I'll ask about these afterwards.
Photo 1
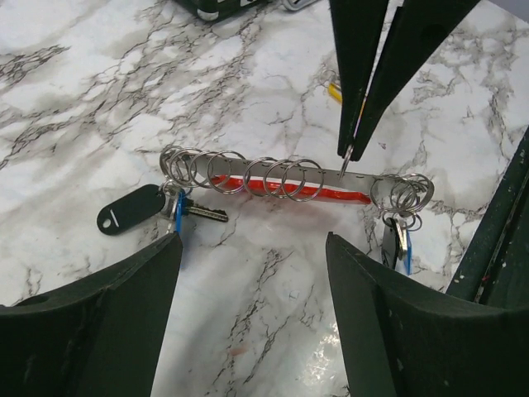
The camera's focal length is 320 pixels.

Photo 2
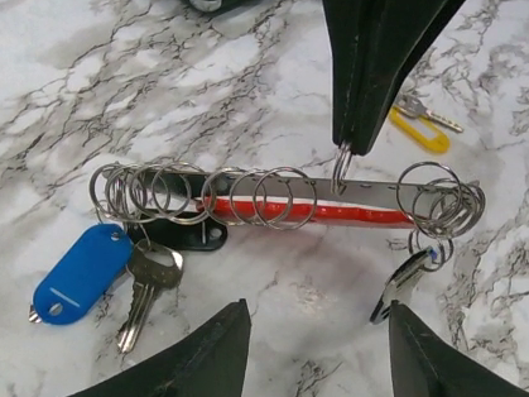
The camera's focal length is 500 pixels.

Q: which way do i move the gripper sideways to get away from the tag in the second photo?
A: left
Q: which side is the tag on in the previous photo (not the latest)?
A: left
